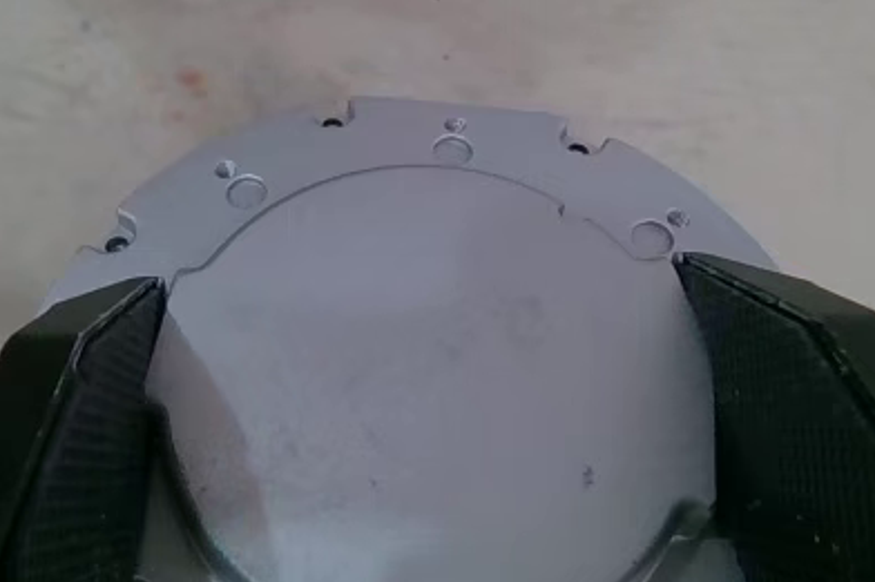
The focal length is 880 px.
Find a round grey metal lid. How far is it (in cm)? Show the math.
Pixel: (431, 386)
Opposite edges: (164, 331), (710, 457)
Size in pixels = √((710 − 164)² + (457 − 331)²) = 560 px
True size ≈ 5.9 cm
Depth = focal length × true size ÷ size in pixels = 880 × 5.9 ÷ 560 = 9.3 cm
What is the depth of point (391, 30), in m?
0.178
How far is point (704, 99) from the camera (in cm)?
17.4
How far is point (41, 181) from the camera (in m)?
0.150
